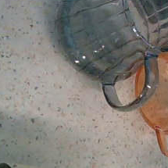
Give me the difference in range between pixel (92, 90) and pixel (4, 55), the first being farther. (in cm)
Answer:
4.3
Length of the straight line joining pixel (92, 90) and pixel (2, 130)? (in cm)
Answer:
9.6
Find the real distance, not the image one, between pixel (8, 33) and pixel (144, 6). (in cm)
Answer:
13.9
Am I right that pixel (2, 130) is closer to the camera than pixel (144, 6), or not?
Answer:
Yes.
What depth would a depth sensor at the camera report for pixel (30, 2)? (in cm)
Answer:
29.0
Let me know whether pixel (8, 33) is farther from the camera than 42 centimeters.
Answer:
No.
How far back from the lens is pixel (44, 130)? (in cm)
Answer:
28.2
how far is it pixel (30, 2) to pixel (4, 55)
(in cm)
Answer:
5.8
